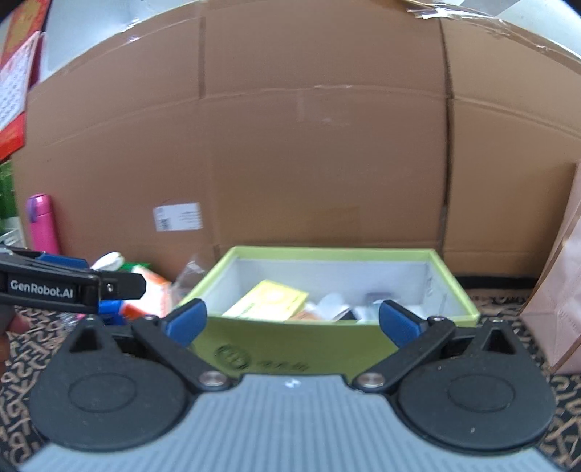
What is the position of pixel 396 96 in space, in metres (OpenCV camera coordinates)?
(0.135, -0.180, 0.298)

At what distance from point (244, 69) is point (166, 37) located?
14.9cm

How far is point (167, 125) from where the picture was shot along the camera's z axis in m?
0.340

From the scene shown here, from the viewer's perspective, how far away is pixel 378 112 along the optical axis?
12.17 inches

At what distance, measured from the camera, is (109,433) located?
1.22 inches

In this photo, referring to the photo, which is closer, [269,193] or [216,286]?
[216,286]

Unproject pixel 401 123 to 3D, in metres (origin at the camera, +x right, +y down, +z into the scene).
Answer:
(0.142, -0.146, 0.310)

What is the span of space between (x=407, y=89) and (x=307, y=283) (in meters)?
0.299

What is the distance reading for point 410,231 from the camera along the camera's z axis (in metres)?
0.358

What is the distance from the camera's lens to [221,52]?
29.8 cm

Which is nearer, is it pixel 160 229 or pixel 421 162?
pixel 421 162

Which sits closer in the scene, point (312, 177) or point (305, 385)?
point (305, 385)

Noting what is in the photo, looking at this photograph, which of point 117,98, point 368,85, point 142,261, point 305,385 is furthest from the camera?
point 142,261

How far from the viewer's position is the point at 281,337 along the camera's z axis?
22.0 centimetres

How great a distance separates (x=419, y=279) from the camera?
0.345 meters

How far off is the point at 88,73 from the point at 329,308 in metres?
0.579

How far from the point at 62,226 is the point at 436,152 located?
2.339ft

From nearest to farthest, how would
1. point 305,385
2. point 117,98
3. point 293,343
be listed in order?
1. point 305,385
2. point 293,343
3. point 117,98

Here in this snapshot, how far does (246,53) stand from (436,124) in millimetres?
271

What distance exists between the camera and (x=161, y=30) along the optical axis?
0.289 m

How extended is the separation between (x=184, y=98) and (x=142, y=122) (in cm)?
8.2

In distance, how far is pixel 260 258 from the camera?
374mm

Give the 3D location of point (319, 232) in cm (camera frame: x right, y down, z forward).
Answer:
(3.7, -0.4, 37.1)
